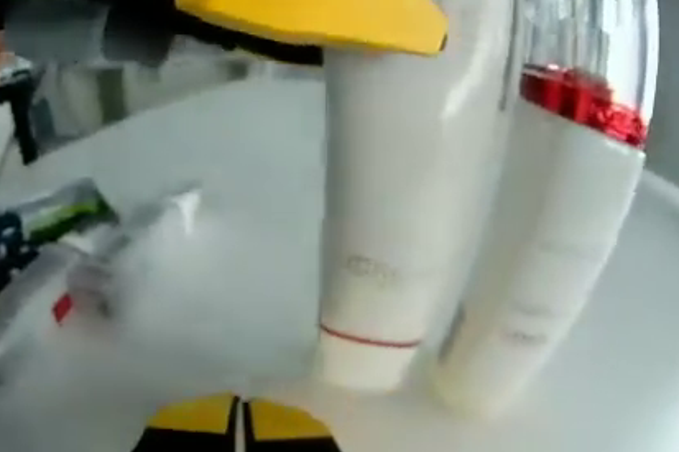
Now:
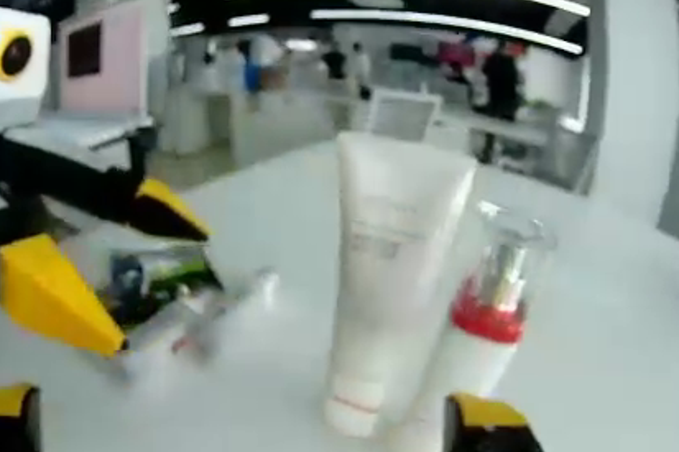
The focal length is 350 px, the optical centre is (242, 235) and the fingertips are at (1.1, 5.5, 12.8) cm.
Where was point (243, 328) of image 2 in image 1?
[158, 265]
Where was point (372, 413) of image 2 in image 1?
[404, 347]
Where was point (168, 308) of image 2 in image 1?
[46, 252]
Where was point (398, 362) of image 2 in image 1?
[453, 225]
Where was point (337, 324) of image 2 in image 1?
[336, 177]
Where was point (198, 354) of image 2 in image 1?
[96, 314]
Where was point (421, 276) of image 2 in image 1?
[488, 40]
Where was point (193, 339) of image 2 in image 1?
[85, 289]
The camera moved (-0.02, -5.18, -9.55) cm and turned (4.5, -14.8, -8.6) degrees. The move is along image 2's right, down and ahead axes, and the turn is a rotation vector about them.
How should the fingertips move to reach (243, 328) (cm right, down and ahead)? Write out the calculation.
In image 1: (158, 265)
Lens distortion: small
Without the rotation = (158, 265) rotated by (-4.5, 14.8, 8.6) degrees = (244, 286)
Disparity in y = 286 − 328 = -42 px
Pixels from centre = 286 − 235 = 51 px
Depth = (focal length × move down − pixels from centre × move ahead) ÷ disparity = (350 × (-5.18) − 51 × (-9.55)) ÷ (-42) = (-1813 − (-487.05)) ÷ (-42) = -1325.95 ÷ (-42) = 31.6 cm
Right of the camera ≈ 0.0 cm
Down from the camera ≈ 8.7 cm
From the fingertips = (right, down, depth) − fingertips = (0.0, 8.7, 31.6) − (1.1, 5.5, 12.8) = (-1.1, 3.2, 18.8) cm
Between the fingers? no
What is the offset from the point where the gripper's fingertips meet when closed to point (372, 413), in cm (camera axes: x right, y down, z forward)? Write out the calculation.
In image 1: (404, 347)
Lens distortion: large, but it mostly cancels out here
Without the rotation = (404, 347) rotated by (-4.5, 14.8, 8.6) degrees = (514, 437)
Disparity in x = 514 − 372 = 142 px
Pixels from centre = 514 − 242 = 272 px
Depth = (focal length × move right − pixels from centre × move ahead) ÷ disparity = (350 × (-0.02) − 272 × (-9.55)) ÷ 142 = (-7 − (-2597.6)) ÷ 142 = 2590.6 ÷ 142 = 18.2 cm
Right of the camera ≈ 7.9 cm
Down from the camera ≈ 10.8 cm
From the fingertips = (right, down, depth) − fingertips = (7.9, 10.8, 18.2) − (1.1, 5.5, 12.8) = (6.8, 5.3, 5.4) cm
Between the fingers? no
